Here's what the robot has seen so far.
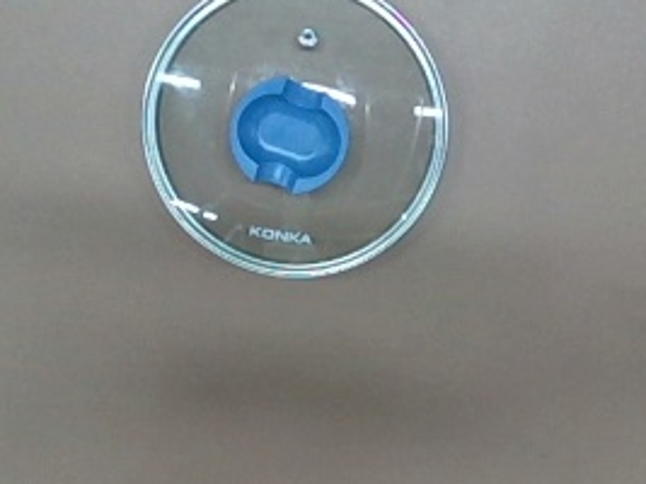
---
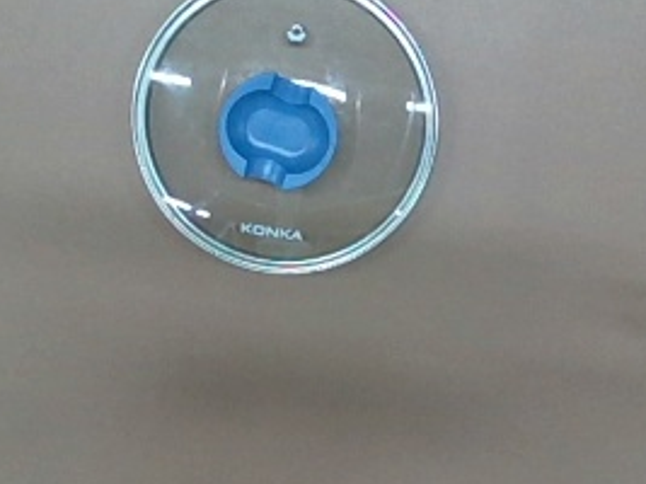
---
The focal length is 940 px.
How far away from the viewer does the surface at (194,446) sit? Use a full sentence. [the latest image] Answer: By my estimate, the surface at (194,446) is 57.4 centimeters from the camera.
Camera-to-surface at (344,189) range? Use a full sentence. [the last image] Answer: In camera coordinates, the surface at (344,189) has a depth of 53.7 centimeters.
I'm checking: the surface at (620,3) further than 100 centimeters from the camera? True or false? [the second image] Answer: false
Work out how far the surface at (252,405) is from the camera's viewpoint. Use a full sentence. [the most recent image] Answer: The z-distance from the camera to the surface at (252,405) is 56.7 centimeters.
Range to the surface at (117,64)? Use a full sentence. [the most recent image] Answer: From where the picture was taken, the surface at (117,64) is about 52.7 centimeters away.
